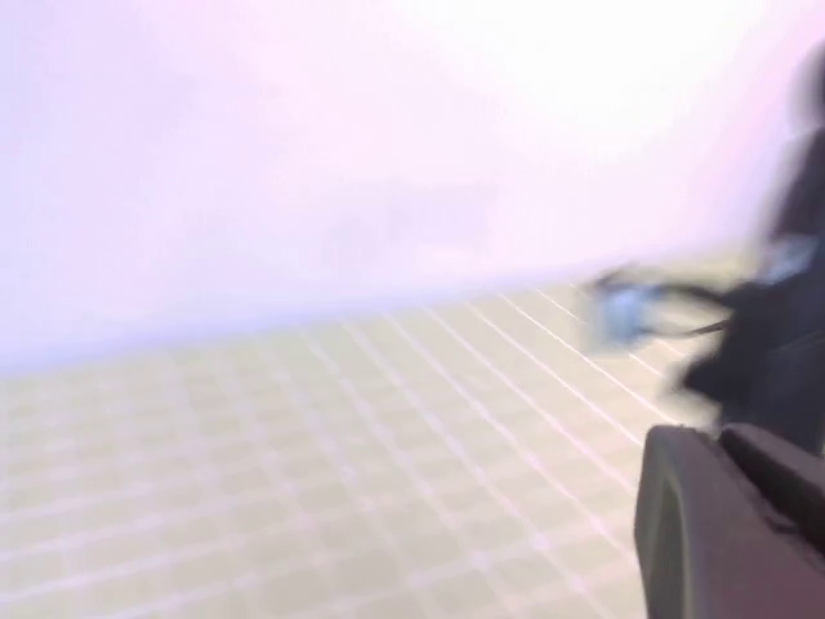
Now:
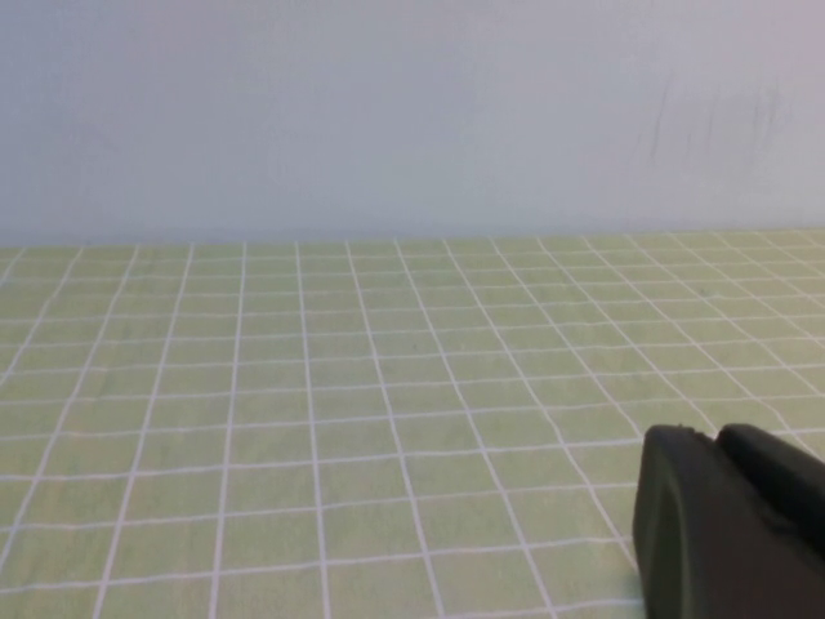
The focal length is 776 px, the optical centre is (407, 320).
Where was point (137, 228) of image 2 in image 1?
out of view
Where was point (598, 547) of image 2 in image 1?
out of view
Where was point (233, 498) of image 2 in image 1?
out of view
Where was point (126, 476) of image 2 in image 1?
out of view
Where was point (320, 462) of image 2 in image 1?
out of view
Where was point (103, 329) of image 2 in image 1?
out of view
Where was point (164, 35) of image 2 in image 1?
out of view
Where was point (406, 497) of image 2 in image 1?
out of view
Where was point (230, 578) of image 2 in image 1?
out of view
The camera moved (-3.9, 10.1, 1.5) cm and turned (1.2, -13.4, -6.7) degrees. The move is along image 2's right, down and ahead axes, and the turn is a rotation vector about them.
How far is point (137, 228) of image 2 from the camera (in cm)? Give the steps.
Match in image 1: out of view, so can't triangulate
Depth by eye ≈ 71.5 cm
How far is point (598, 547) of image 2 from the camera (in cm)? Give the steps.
Match in image 1: out of view, so can't triangulate
Depth by eye ≈ 37.7 cm
